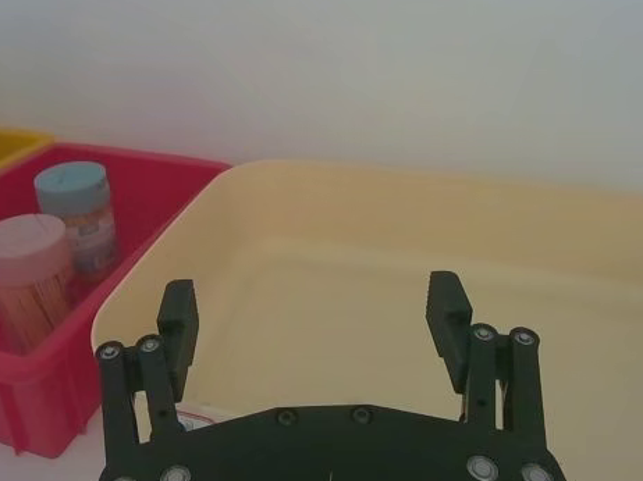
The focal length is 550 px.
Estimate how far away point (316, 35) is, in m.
0.419
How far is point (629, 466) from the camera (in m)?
0.280
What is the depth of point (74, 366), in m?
0.267
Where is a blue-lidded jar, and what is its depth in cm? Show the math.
Location: (73, 191)
Edge pixels: (66, 163), (95, 279)
Apparent size = √((95 - 66)² + (279 - 163)²) = 120 px
True size ≈ 8.7 cm
Distance from the camera = focal length × true size / apparent size = 550 × 8.7 / 120 = 39.9 cm
